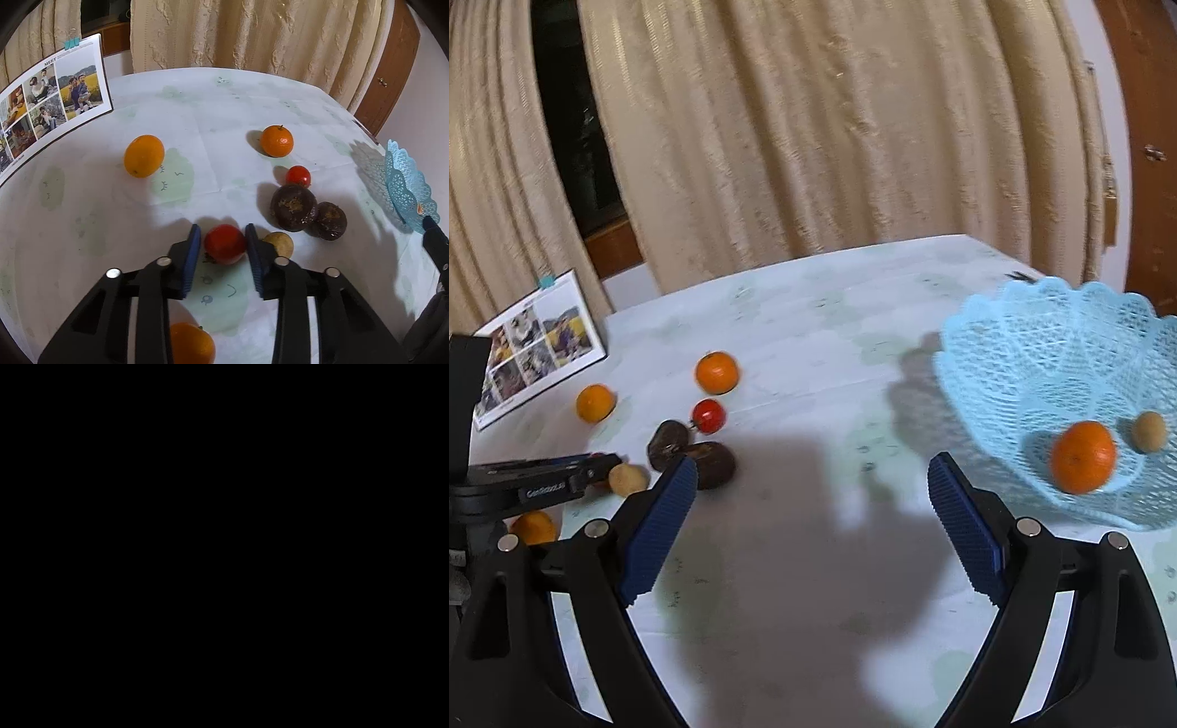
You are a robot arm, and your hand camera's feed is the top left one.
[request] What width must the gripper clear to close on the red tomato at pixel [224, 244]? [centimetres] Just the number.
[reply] 2.8
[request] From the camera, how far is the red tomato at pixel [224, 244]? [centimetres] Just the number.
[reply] 10.5
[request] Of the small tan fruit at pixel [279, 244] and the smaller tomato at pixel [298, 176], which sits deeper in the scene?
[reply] smaller tomato
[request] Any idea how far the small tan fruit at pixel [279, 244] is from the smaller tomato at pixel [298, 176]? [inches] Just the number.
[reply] 2.9
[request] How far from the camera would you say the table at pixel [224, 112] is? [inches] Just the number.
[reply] 9.4
